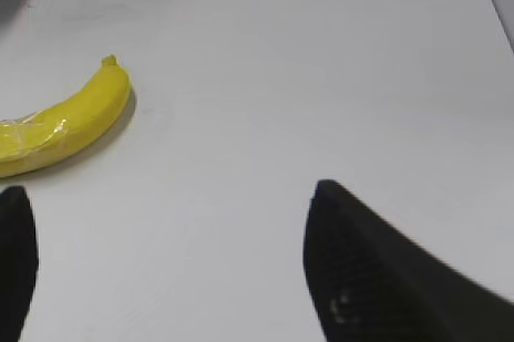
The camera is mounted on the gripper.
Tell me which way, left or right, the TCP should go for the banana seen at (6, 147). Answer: left
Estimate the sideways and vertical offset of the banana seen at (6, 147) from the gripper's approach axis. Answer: 103 mm to the left, 88 mm down
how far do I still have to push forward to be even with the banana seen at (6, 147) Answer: approximately 210 mm
